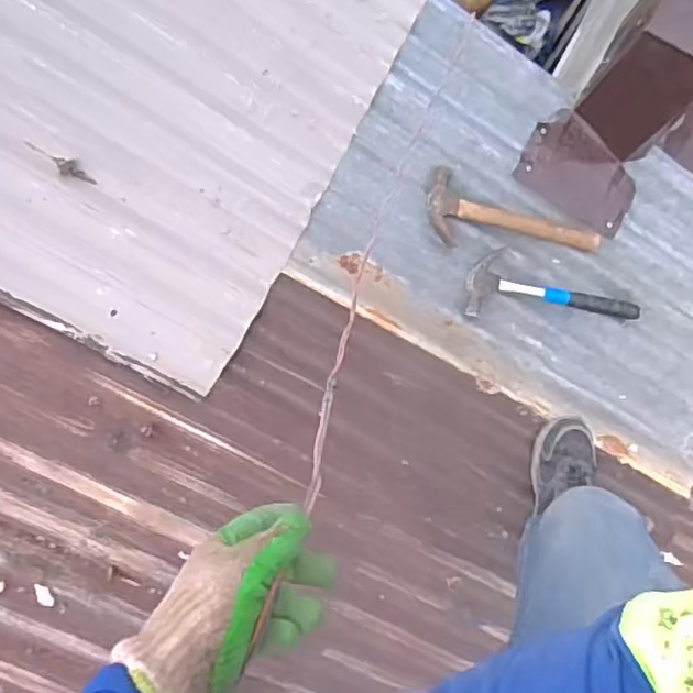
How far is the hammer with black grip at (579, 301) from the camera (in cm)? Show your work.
Edges: (465, 303), (639, 306)
Physical size across the line of sight ≈ 31.1 cm
Size in pixels = sqrt((639 - 465)^2 + (306 - 303)^2) = 174 px
Focal length ≈ 680 px
Distance from the camera = focal length * physical size / size in pixels = 680 * 31.1 / 174 = 121.5 cm
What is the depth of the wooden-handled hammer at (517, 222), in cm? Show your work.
Edges: (429, 174), (598, 249)
Physical size across the line of sight ≈ 32.7 cm
Size in pixels = sqrt((598 - 429)^2 + (249 - 174)^2) = 185 px
Distance from the camera = focal length * physical size / size in pixels = 680 * 32.7 / 185 = 120.2 cm
